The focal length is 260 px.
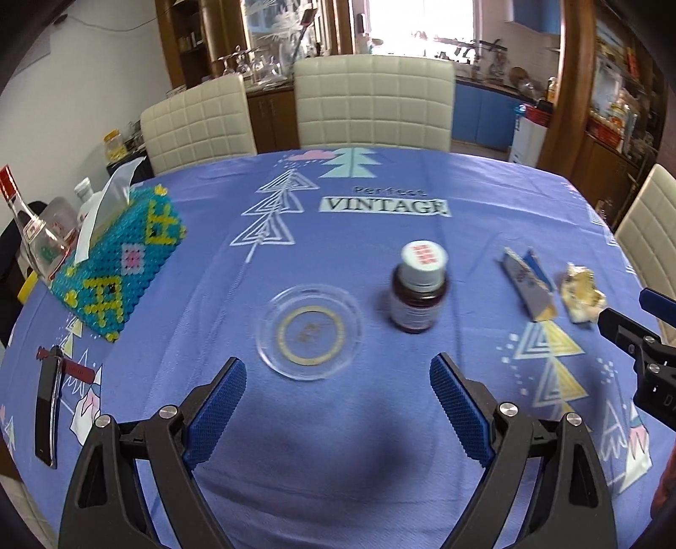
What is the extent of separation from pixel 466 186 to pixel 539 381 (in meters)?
0.301

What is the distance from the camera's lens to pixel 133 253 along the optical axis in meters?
0.238

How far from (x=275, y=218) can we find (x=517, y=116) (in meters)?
2.193

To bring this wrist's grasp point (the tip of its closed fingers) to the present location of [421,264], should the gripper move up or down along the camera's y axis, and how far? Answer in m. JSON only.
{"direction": "up", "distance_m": 0.049}

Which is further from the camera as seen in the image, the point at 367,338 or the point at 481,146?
the point at 481,146

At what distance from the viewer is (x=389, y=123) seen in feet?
1.769

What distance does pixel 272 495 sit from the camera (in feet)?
0.433

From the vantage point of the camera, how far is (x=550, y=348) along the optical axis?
0.178 m

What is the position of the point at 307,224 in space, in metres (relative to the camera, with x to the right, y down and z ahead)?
(-0.037, -0.077, 0.307)

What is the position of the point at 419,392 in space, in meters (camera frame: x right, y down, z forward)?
(0.060, 0.078, 0.174)

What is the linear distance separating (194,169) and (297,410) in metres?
0.571

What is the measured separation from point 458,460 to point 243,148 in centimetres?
79.9

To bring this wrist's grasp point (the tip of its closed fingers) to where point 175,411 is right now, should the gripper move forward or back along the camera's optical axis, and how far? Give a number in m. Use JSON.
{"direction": "back", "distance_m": 0.064}

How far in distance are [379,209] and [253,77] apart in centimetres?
141.6

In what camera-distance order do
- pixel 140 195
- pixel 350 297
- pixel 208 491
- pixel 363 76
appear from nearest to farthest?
1. pixel 208 491
2. pixel 350 297
3. pixel 140 195
4. pixel 363 76

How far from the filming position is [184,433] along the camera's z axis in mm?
61

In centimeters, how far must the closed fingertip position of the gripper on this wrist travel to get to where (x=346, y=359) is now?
7.0

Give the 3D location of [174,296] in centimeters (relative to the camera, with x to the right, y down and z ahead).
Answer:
(-18.5, 1.1, 25.2)

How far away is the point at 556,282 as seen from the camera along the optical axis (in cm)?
22.2

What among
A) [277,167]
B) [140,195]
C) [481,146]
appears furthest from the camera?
[481,146]

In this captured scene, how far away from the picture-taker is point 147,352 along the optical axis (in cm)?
20.7

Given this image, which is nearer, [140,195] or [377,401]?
[377,401]

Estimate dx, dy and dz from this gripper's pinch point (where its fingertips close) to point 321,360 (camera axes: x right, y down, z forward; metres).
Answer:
(-0.013, 0.022, 0.068)

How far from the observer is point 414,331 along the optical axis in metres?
0.201

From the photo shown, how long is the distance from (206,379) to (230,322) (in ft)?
0.192

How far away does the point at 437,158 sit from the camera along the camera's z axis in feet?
1.357

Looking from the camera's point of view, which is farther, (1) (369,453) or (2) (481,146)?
(2) (481,146)
